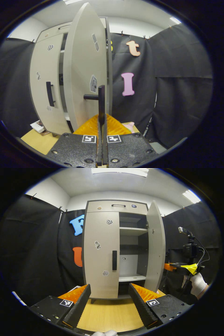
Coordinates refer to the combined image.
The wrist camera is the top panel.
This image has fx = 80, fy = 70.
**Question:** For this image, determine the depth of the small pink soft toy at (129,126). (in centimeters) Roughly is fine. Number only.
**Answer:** 66

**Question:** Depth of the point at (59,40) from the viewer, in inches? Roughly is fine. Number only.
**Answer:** 11

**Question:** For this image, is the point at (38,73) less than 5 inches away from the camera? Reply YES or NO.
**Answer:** NO

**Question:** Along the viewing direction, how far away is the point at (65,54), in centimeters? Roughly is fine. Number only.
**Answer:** 8

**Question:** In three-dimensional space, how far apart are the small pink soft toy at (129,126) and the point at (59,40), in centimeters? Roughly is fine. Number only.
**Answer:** 101

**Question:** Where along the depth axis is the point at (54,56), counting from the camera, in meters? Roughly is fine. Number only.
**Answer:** 0.29

